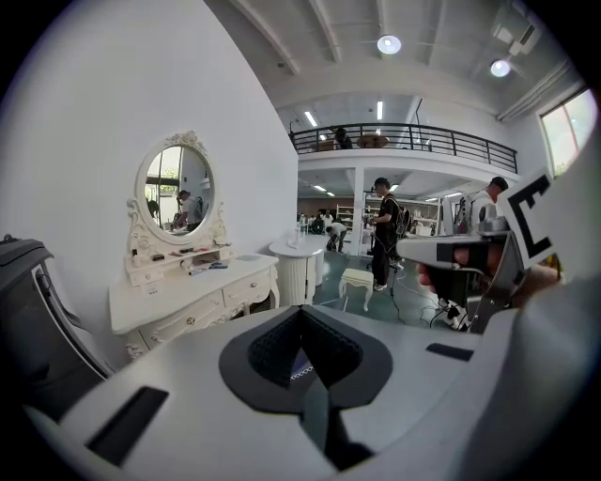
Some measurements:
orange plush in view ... no
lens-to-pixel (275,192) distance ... 1629 mm
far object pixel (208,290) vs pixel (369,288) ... pixel (369,288)
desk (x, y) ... (193,297)
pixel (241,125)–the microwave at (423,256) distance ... not in view
